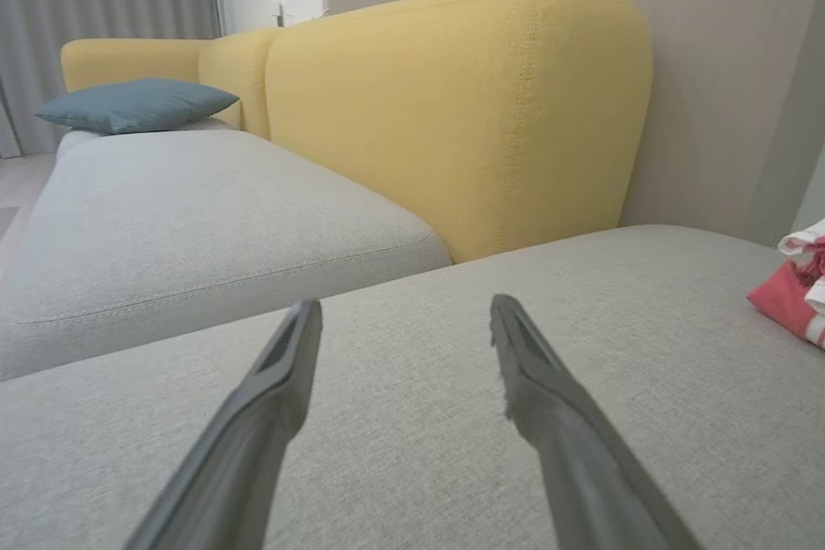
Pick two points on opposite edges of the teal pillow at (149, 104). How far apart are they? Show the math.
Physical size ≈ 65.9 cm
Edges: (37, 113), (239, 98)
Size in the image = √((239 − 37)² + (113 − 98)²) = 203 px
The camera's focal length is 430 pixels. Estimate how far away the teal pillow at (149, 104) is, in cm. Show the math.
Distance from the camera = focal length × physical size / size in the image = 430 × 65.9 / 203 = 139.6 cm
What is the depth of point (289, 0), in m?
1.864
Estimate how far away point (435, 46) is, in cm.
64.5
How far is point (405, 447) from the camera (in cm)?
20.8
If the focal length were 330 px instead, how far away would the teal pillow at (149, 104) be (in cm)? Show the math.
Distance from the camera = focal length × physical size / size in the image = 330 × 65.9 / 203 = 107.1 cm
